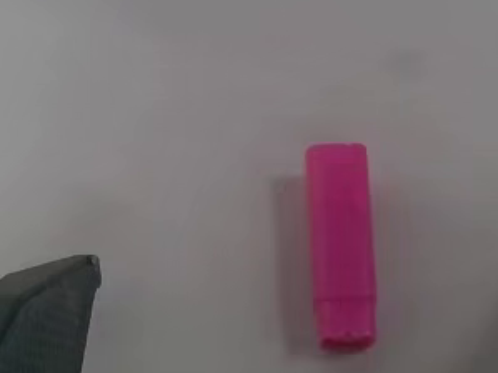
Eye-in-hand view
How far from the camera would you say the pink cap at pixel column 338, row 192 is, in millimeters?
around 105 mm
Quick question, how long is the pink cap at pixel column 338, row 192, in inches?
around 1.3 in
